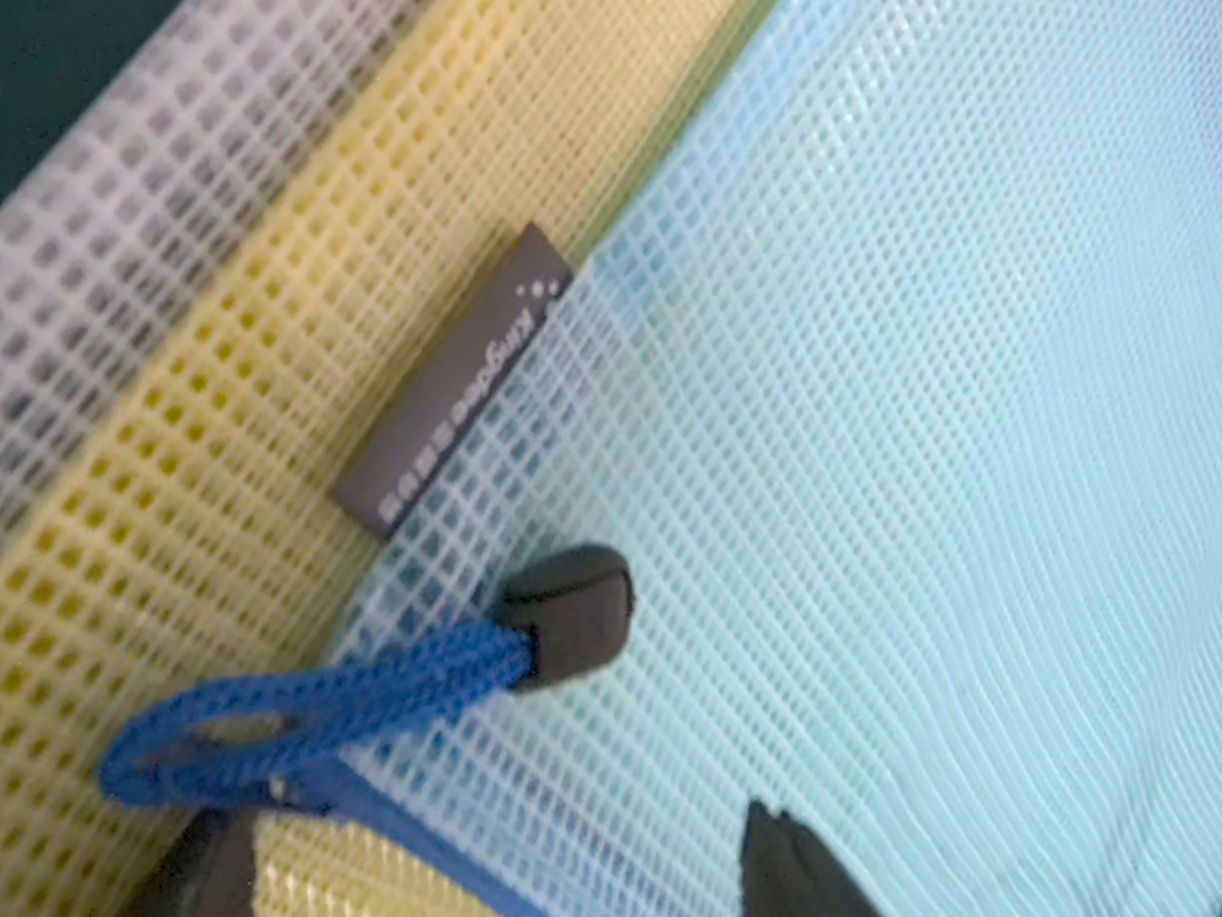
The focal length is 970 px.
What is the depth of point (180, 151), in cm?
8.1
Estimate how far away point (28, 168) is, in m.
0.075
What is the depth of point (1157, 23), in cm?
18.0
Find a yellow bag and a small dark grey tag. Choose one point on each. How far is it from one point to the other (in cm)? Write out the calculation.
Yellow bag: at (330, 204), depth ≈ 8.9 cm
Small dark grey tag: at (460, 382), depth ≈ 9.8 cm
Offset across the image ≈ 2.0 cm
Depth offset = 9.8 − 8.9 = 0.9 cm
Total distance = √(offset across the image² + depth offset²) = √(2.0² + 0.9²) = 2.2 cm
